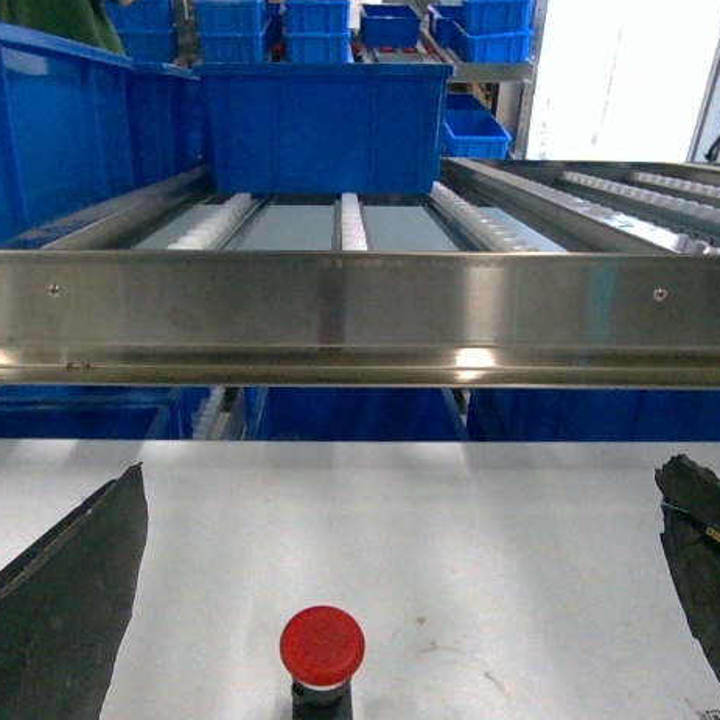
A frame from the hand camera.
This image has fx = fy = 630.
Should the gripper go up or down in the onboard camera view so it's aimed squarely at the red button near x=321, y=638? down
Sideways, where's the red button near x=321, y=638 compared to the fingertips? left by 0.018 m
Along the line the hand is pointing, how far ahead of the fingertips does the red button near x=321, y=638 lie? 0.105 m
